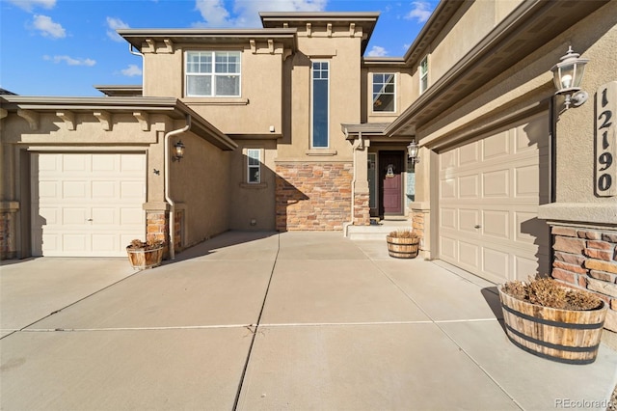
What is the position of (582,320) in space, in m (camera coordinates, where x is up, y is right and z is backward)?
(-0.98, 2.33, -2.27)

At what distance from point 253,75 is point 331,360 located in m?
10.4

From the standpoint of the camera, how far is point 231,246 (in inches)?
304

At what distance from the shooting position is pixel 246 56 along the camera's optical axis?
33.9 ft

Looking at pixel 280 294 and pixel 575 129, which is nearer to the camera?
pixel 575 129

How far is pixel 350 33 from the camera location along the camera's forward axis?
35.7 feet

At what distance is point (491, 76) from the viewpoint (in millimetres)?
4047

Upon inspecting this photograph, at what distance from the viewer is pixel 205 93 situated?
1041cm

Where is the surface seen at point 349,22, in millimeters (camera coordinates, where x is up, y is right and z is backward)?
(7369, 1653, -10766)

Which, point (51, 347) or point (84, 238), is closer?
point (51, 347)

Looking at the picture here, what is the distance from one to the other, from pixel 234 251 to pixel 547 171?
642cm

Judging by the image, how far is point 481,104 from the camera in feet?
14.1

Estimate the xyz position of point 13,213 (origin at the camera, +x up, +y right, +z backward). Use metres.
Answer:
(-0.19, -6.76, -6.10)

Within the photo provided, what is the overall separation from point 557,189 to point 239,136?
31.9 feet

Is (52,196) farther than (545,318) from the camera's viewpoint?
Yes

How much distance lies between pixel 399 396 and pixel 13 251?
28.1ft

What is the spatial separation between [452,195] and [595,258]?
2988mm

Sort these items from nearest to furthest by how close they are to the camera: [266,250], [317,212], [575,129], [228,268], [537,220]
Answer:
[575,129]
[537,220]
[228,268]
[266,250]
[317,212]

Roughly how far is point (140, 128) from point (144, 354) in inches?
207

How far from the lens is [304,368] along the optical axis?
7.72 feet

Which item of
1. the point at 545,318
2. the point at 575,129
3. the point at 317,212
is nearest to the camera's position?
the point at 545,318

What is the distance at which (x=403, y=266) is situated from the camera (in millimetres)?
5547

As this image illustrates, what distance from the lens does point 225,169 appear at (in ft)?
34.5
